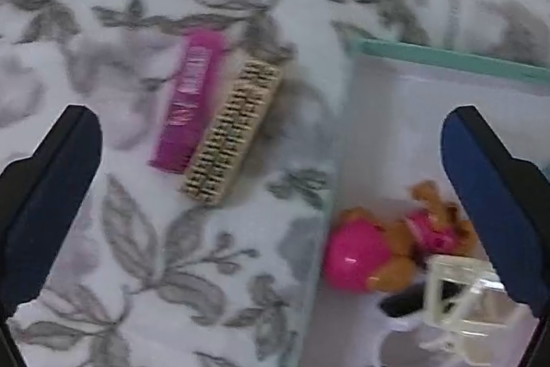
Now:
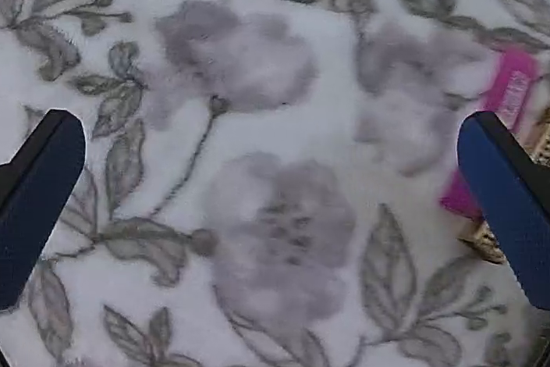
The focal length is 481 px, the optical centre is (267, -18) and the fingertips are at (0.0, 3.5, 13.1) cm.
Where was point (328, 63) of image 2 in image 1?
[51, 79]
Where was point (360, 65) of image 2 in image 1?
[73, 75]
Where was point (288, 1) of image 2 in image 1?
[19, 43]
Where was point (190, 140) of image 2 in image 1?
out of view
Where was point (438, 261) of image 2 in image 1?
[169, 215]
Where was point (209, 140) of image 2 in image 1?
out of view
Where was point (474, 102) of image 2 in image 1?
[169, 81]
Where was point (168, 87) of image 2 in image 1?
out of view
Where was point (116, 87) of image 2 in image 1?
out of view
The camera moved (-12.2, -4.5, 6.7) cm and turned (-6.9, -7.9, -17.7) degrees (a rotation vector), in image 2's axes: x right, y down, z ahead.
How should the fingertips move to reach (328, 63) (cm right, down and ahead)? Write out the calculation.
Same point in image 1: (51, 79)
Lens distortion: too large to triangulate
Depth by eye ≈ 20.4 cm
Right of the camera = (x - centre x) * depth / focal length = (328 - 267) * 20.4 / 481 = 2.6 cm
Down from the camera = (y - centre y) * depth / focal length = (63 - (-18)) * 20.4 / 481 = 3.4 cm
Offset = (right, down, depth) - fingertips = (2.6, 3.4, 20.4) - (0.0, 3.5, 13.1) = (2.6, -0.1, 7.3) cm
Between the fingers? no
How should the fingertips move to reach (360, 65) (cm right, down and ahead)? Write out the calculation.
Same point in image 1: (73, 75)
Lens distortion: too large to triangulate
Depth by eye ≈ 20.4 cm
Right of the camera = (x - centre x) * depth / focal length = (360 - 267) * 20.4 / 481 = 3.9 cm
Down from the camera = (y - centre y) * depth / focal length = (65 - (-18)) * 20.4 / 481 = 3.5 cm
Offset = (right, down, depth) - fingertips = (3.9, 3.5, 20.4) - (0.0, 3.5, 13.1) = (3.9, 0.0, 7.3) cm
Between the fingers? no
